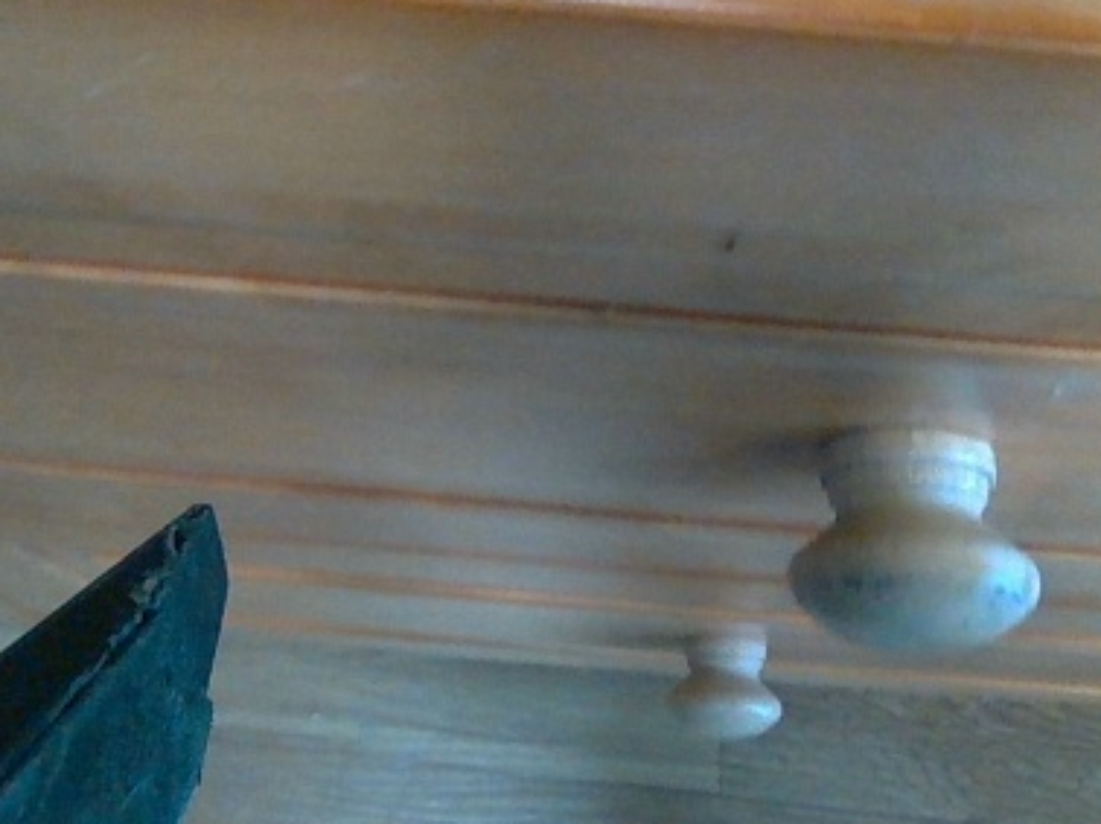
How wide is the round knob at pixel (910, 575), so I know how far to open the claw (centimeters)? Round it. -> Around 2 centimeters, I'd say.
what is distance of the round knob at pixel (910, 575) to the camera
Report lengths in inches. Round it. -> Approximately 4 inches.
